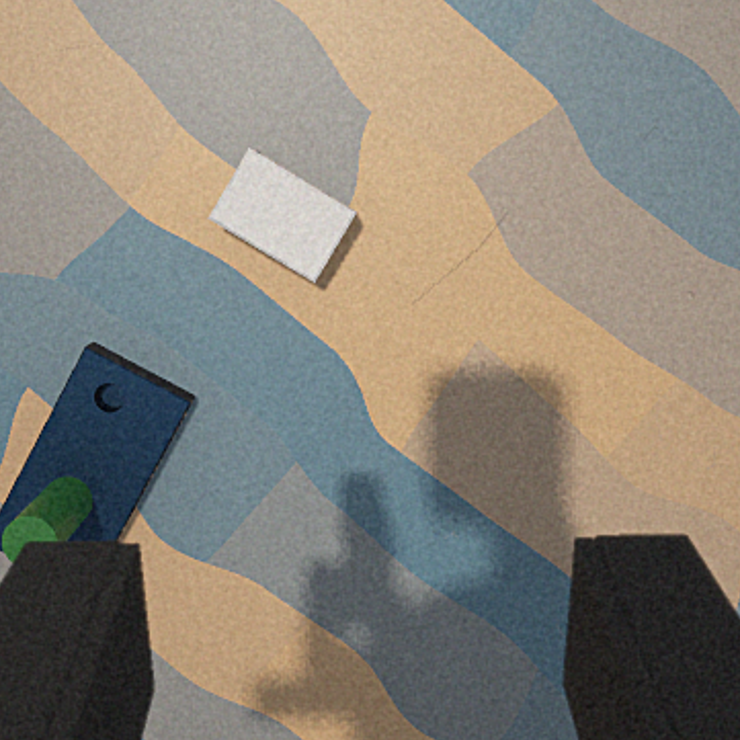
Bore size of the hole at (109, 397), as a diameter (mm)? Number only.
9
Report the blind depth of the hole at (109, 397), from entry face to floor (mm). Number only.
8
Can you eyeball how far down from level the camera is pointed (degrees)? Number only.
79
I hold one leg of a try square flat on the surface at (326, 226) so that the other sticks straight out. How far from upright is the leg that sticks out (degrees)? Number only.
0
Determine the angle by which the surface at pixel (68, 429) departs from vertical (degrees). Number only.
90
